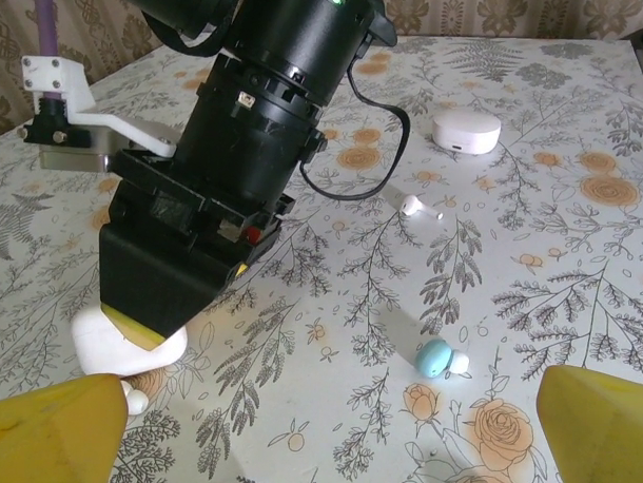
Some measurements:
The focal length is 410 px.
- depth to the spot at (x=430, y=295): 25.7 cm.
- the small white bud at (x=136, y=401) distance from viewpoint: 21.6 cm.
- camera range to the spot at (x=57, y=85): 18.6 cm.
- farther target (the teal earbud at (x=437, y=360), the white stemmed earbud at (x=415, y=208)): The white stemmed earbud.
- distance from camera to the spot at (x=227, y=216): 16.9 cm.
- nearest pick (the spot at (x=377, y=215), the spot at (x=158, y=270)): The spot at (x=158, y=270).
